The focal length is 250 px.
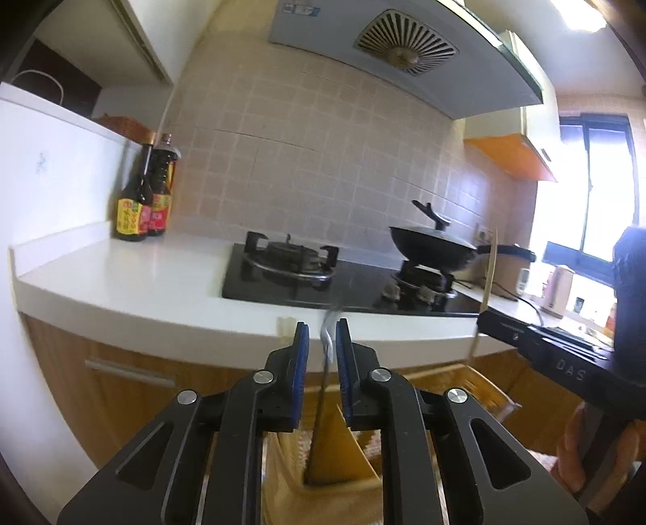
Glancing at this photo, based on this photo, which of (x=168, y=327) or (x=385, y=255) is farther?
(x=385, y=255)

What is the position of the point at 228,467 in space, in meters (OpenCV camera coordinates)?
(-0.022, 0.047, 0.041)

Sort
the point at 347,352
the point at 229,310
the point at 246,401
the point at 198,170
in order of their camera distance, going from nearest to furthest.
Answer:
the point at 246,401, the point at 347,352, the point at 229,310, the point at 198,170

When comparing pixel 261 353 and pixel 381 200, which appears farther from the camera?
pixel 381 200

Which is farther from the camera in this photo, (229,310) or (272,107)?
(272,107)

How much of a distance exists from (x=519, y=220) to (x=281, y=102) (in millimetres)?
1406

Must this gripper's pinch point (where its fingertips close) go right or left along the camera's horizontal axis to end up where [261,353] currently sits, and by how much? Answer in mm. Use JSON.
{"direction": "left", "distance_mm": 70}

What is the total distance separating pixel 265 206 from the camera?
31.48 inches

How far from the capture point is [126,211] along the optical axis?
0.438m

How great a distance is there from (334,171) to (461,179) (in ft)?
2.164

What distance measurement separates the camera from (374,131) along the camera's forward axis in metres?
0.837

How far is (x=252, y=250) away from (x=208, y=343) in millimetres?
342

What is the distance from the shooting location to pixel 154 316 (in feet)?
0.735

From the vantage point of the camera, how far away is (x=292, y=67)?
2.224 ft

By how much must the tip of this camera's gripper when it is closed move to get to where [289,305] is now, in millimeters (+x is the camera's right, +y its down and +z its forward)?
(-48, 20, 226)

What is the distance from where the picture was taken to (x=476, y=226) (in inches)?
43.95

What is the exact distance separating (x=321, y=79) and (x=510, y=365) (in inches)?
44.98

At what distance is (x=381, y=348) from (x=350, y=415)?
26.7 centimetres

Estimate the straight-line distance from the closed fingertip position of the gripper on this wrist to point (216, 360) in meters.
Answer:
0.185

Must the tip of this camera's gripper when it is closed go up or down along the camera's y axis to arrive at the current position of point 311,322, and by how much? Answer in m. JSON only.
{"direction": "down", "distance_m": 0.037}

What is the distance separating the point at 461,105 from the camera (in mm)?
776

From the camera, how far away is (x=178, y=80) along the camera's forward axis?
563mm

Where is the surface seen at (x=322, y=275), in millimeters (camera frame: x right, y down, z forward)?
(0, 17, 543)

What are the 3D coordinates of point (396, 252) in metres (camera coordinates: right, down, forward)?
(0.305, -0.064, 1.000)

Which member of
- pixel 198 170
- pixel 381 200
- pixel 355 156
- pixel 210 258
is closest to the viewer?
pixel 210 258

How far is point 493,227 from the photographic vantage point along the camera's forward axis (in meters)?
1.166

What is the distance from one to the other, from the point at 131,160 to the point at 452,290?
3.363ft
